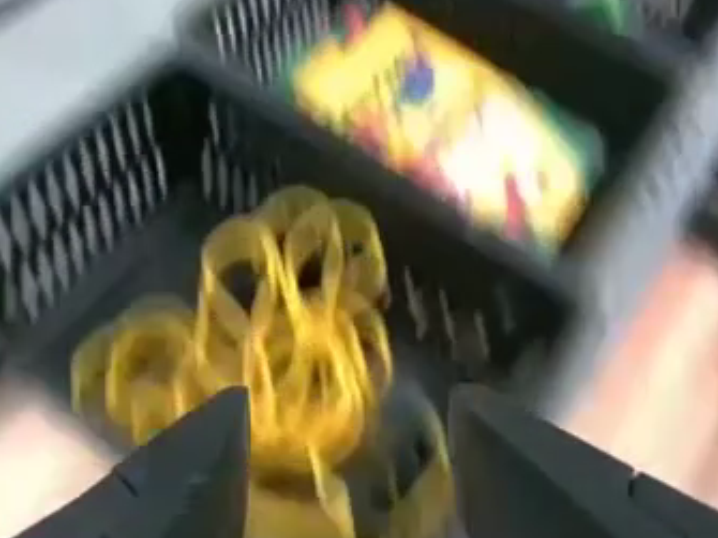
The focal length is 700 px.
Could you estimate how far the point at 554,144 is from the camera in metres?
0.263

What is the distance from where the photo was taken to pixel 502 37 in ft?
0.939

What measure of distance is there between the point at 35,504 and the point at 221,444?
28.2 cm

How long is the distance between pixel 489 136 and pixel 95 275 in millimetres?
149

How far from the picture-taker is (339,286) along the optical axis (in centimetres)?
21.4

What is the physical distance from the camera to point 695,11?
0.345m

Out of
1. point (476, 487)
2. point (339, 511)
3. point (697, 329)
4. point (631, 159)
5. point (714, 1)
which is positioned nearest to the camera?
point (476, 487)

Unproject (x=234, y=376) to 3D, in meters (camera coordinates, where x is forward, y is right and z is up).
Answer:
(0.208, -0.038, -0.033)

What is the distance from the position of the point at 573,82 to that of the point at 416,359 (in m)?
0.130

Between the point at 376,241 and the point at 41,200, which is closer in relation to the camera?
the point at 41,200

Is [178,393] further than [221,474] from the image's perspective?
Yes

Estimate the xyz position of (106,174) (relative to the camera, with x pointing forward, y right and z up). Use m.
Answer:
(0.220, -0.083, 0.031)

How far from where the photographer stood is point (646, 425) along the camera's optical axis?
0.399m

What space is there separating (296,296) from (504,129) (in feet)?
0.351

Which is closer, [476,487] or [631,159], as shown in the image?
[476,487]

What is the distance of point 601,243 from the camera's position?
0.231m

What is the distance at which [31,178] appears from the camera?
0.195m

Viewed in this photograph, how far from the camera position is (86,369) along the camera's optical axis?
0.697 feet

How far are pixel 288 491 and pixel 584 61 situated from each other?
19.9 cm

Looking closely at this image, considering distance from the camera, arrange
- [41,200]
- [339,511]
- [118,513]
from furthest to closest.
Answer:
[41,200] → [339,511] → [118,513]

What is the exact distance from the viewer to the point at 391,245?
22.7 centimetres

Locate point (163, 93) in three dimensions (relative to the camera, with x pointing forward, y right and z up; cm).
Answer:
(22.7, -6.5, 5.8)

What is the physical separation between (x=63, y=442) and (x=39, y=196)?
176 mm
